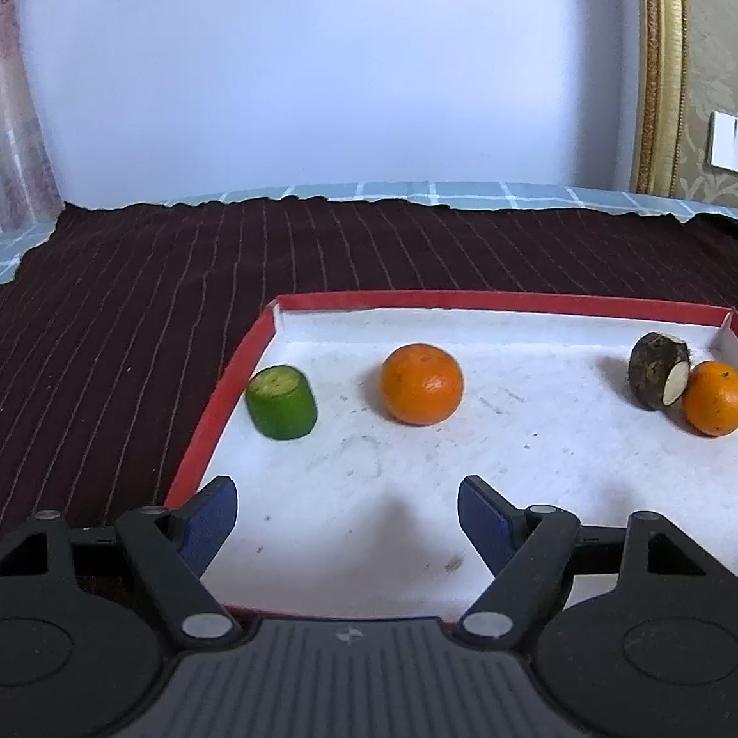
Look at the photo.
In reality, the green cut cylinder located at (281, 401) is 3.3 centimetres wide.
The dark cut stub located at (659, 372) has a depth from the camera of 21.5 centimetres.
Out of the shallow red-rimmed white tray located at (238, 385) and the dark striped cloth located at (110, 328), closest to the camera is the shallow red-rimmed white tray.
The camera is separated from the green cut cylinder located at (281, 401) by 22.8 centimetres.
